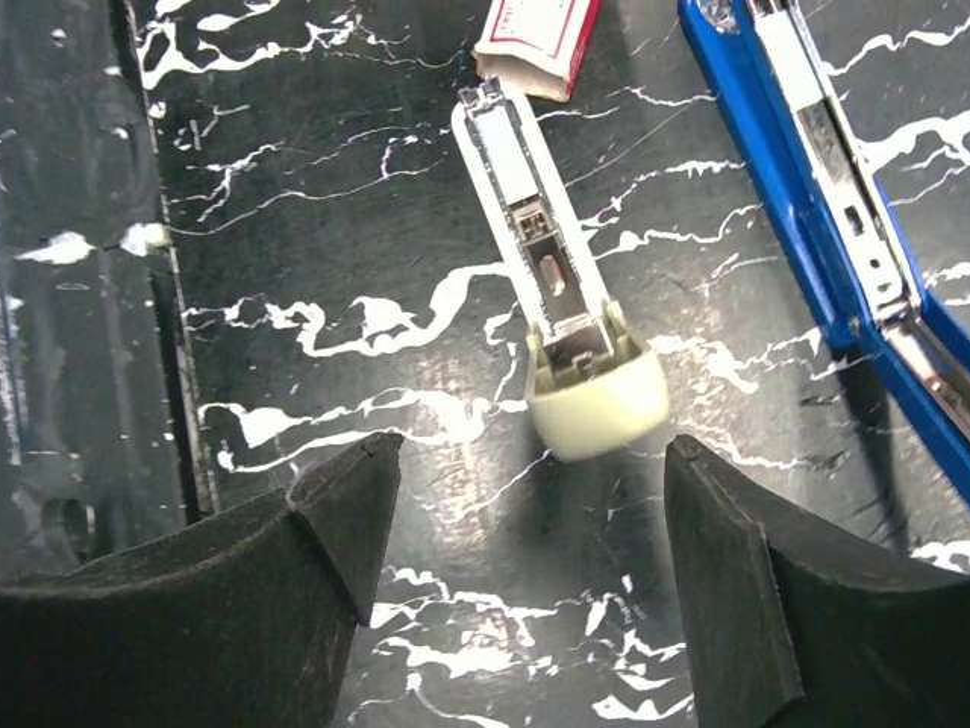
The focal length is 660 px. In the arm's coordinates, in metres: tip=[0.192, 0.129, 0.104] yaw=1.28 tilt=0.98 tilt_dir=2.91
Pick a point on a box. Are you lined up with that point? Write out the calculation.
Box: pixel (538, 34)
Spot straight below the gripper: (555, 444)
Error right in the picture ≈ -0.004 m
Error up in the picture ≈ 0.142 m
Picture right, in the arm's axes = (cos(yaw), sin(yaw)) = (cos(1.28), sin(1.28)) = (0.287, 0.958)
Picture up, in the arm's axes = (-sin(yaw), cos(yaw)) = (-0.958, 0.287)
Move = error right · picture right + error up · picture up = -0.004 · (0.287, 0.958) + 0.142 · (-0.958, 0.287) = (-0.137, 0.037) m
New position = tip + move = (0.192, 0.129) + (-0.137, 0.037) = (0.055, 0.166) m
Length of the move = √((-0.137)² + 0.037²) = 0.142 m
Lined up (within 0.02 m)? 0.142 ≥ 0.02, so no
